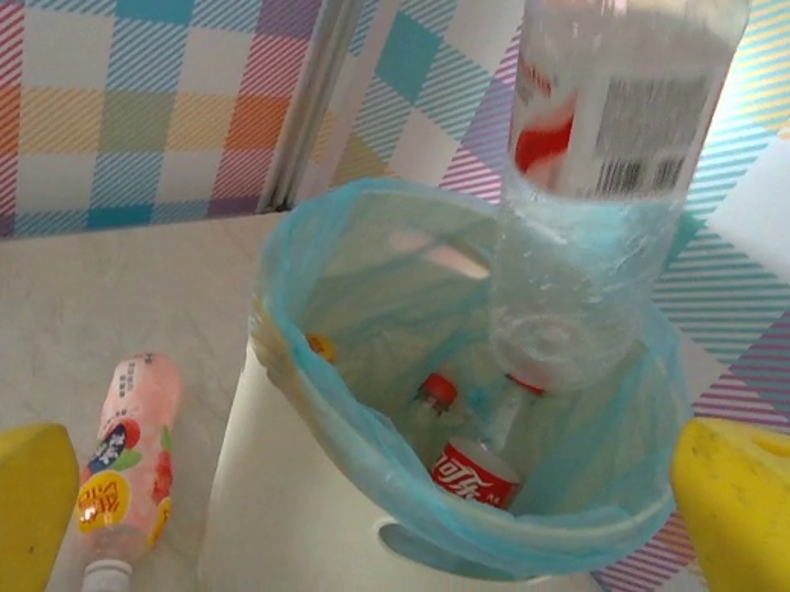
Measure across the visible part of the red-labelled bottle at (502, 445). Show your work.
Actual span ~ 5.8 cm
Endpoints: (471, 426), (531, 462)
Span in the image = sqrt((531 - 471)**2 + (462 - 426)**2) = 70 px
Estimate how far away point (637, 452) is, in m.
0.34
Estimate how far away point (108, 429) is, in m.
0.49
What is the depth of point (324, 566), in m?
0.31
